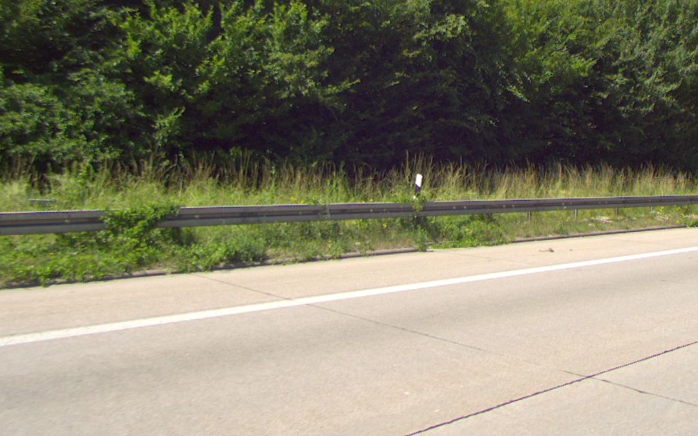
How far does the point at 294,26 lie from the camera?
1774cm

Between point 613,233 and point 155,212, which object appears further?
point 613,233

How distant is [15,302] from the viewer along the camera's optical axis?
27.1 ft

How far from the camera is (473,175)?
2308 centimetres

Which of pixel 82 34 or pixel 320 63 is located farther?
pixel 320 63

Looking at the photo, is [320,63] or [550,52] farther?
[550,52]

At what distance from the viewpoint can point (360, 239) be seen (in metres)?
13.3

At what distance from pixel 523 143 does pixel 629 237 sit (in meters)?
7.28

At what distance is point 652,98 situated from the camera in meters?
25.8

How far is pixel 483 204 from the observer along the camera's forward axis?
1596 centimetres

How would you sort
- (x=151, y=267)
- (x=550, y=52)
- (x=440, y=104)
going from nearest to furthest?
1. (x=151, y=267)
2. (x=440, y=104)
3. (x=550, y=52)

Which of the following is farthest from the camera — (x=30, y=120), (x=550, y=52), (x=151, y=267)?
(x=550, y=52)

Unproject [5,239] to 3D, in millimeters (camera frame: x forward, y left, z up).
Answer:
(10872, 4971, -287)

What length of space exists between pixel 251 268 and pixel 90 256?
7.42 feet

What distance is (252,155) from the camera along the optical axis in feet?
59.4

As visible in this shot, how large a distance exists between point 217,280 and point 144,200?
4.61 meters

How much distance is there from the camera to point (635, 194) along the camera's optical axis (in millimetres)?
19697

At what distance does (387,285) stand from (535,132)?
1631cm

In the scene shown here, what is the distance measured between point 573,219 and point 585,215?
85 centimetres

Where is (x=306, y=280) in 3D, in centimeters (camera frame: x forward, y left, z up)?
(976, 55, -80)

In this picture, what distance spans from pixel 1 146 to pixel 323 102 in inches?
275

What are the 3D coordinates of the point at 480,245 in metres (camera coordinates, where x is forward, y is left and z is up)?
(14.40, -2.69, -0.53)

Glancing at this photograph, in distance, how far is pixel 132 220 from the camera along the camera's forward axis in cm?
1105
